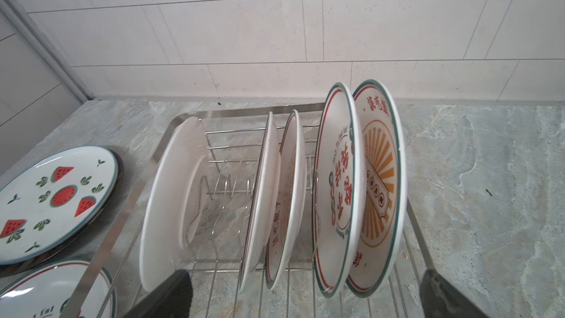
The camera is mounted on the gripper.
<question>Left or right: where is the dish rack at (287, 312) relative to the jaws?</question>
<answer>left</answer>
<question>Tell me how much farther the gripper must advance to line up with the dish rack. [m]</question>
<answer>0.106 metres</answer>
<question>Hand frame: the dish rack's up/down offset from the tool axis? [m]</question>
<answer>down 0.199 metres</answer>
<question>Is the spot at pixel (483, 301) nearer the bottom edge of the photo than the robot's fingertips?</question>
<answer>yes</answer>
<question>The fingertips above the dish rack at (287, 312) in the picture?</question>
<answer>yes</answer>
